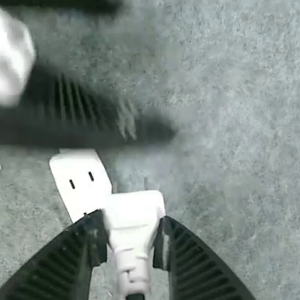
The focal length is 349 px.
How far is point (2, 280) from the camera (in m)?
0.227
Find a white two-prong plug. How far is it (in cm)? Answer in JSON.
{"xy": [130, 235], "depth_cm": 11.9}
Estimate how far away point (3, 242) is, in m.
0.223
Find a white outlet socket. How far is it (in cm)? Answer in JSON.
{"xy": [80, 183], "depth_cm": 20.6}
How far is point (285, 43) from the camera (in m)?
0.239
